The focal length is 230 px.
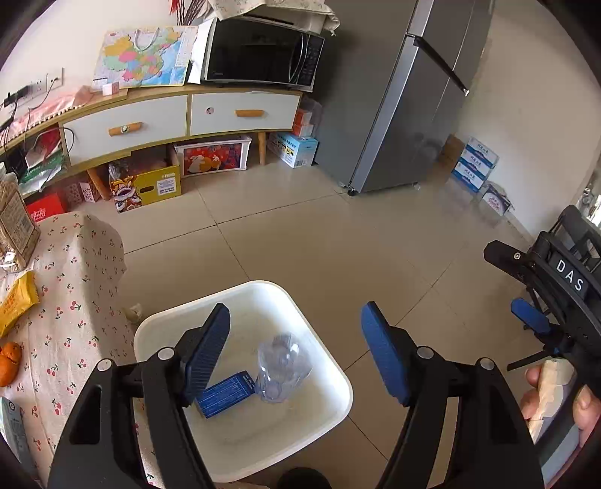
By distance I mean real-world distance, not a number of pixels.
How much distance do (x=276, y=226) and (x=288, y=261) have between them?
0.155 m

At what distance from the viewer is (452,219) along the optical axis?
4.094 feet

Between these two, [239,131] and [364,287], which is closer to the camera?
[364,287]

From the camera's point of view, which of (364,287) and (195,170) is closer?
(364,287)

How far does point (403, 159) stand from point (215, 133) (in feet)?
2.963

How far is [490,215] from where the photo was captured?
1674 mm

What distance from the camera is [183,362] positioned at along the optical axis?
0.067m

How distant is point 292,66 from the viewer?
697 mm

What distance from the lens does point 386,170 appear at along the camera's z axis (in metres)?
1.010

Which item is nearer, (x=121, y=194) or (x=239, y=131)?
(x=121, y=194)

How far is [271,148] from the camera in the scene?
1.207 m

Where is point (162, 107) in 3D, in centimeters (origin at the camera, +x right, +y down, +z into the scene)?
(-45.5, -47.9, 58.1)

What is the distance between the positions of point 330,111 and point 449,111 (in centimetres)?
76.2

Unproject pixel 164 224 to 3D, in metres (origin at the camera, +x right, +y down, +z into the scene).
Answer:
(-0.440, -0.081, 0.686)

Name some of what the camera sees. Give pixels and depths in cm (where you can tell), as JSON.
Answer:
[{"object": "yellow snack pack", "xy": [17, 301]}, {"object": "white trash bin", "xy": [328, 359], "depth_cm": 26.8}, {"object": "cherry-print cloth", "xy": [75, 301]}, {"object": "clear plastic bottle", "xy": [282, 369]}, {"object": "small blue box", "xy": [225, 393], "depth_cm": 36.2}, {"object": "orange", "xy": [9, 361]}]

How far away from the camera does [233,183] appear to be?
3.032 feet

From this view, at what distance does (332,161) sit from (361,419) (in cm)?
106.5

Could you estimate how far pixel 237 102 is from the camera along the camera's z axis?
73.2 cm
